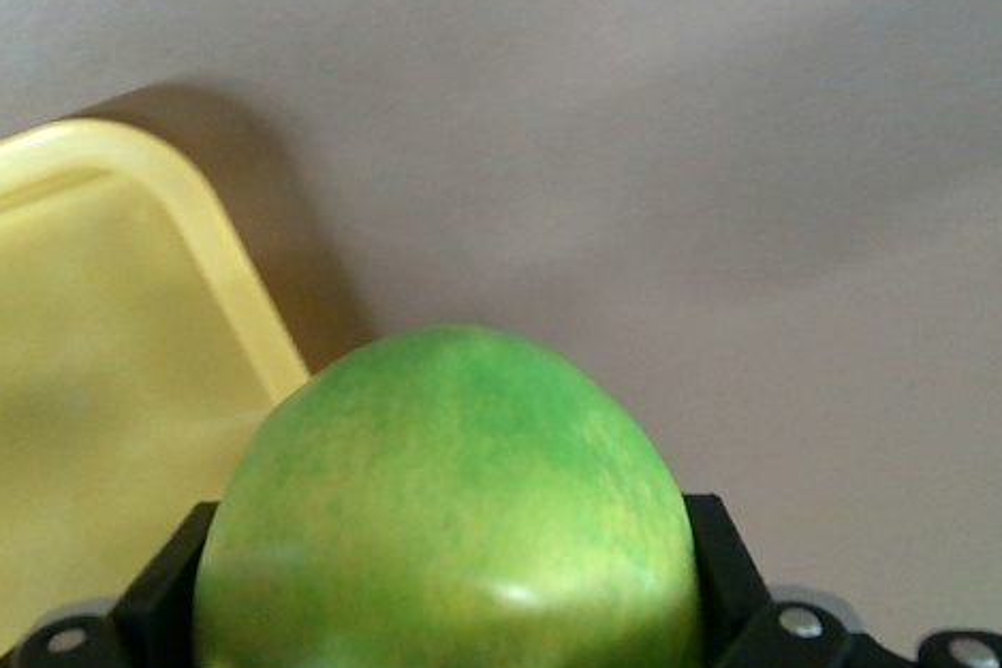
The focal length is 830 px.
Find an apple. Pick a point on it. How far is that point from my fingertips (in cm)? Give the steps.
Where the fingertips would meet: at (459, 519), depth ≈ 16.4 cm
Apple: at (449, 541), depth ≈ 10.9 cm
Forward = object depth − fingertip depth = 10.9 − 16.4 = -5.5 cm
Right of the fingertips ≈ 0.2 cm
Down from the fingertips ≈ -1.7 cm
Straight-line distance = √(forward² + right² + down²) = √((-5.5)² + 0.2² + (-1.7)²) = 5.8 cm
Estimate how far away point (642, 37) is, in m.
0.259
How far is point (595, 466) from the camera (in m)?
0.122
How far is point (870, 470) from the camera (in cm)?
33.0
